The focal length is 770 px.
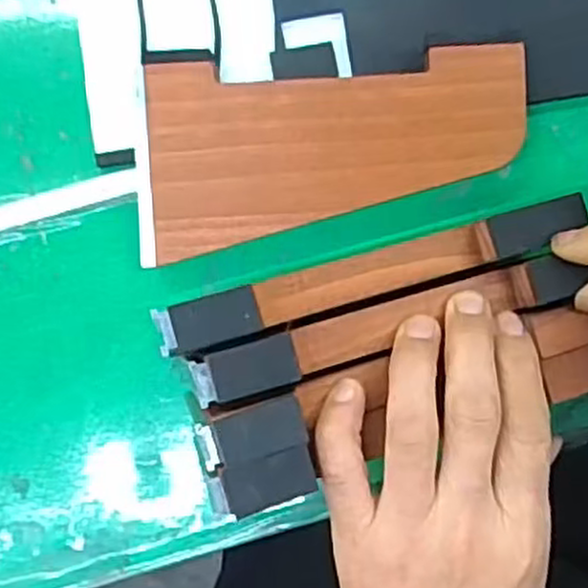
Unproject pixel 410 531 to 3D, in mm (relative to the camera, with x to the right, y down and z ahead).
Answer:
(36, 72, 234)

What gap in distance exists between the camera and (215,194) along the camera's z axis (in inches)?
11.94

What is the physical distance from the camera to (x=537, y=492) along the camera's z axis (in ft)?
0.779

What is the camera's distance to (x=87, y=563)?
317mm

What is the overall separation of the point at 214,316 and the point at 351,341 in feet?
0.156

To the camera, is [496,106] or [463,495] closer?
[463,495]

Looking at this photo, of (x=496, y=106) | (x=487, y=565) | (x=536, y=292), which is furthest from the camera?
(x=496, y=106)

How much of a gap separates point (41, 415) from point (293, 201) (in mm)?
138

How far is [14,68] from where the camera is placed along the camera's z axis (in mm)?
328

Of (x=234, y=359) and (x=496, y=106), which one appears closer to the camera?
(x=234, y=359)

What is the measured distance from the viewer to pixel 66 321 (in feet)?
1.063

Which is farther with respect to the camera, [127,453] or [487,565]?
[127,453]

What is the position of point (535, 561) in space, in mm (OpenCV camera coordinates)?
(75, 83, 236)

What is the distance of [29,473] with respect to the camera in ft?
1.056

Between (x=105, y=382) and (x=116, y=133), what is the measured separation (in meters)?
0.104

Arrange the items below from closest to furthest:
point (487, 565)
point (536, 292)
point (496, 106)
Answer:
1. point (487, 565)
2. point (536, 292)
3. point (496, 106)

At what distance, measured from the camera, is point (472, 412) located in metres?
0.234

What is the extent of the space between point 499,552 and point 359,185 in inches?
5.69

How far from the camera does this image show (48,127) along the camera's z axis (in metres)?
0.328

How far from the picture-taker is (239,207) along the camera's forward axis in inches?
11.97

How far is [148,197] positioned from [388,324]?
0.112m

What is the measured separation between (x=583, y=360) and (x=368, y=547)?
0.316 feet

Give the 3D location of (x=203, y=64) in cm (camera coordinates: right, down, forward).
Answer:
(-3.6, -9.0, 30.1)
